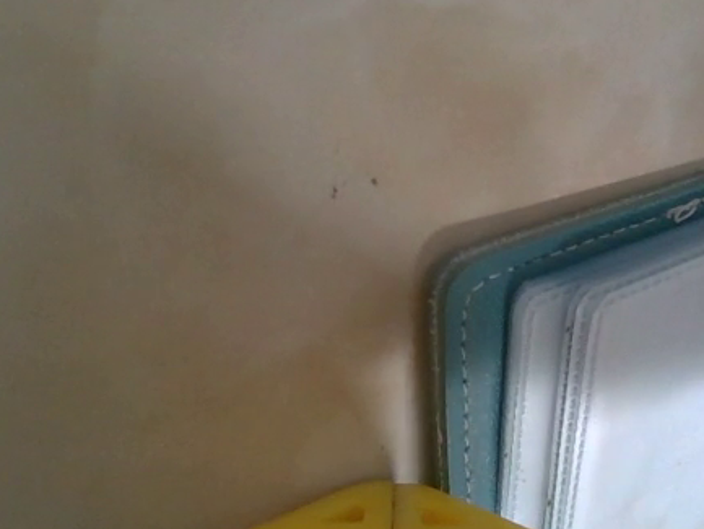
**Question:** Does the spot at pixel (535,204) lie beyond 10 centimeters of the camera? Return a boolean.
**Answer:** false

